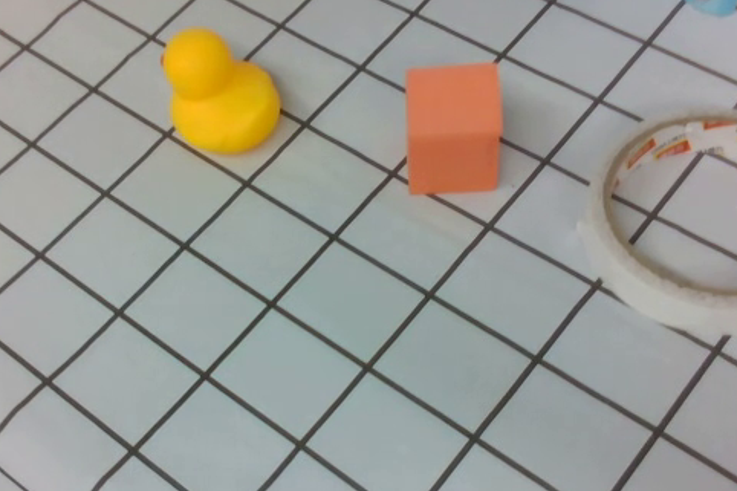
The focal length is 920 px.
I'd like the real length of the orange cube, please. I need it in centimeters. -> ~4.9 cm
For the duck, is its width over 3.5 cm? -> Yes
Determine the physical width of the orange cube. I need it in centimeters. -> ~3.4 cm
How far from the camera would you say the orange cube is in centimeters? -> ~35.9 cm
what is distance between the orange cube located at (453, 100) and the duck located at (225, 107)
I need it in centimeters. -> ~9.7 cm
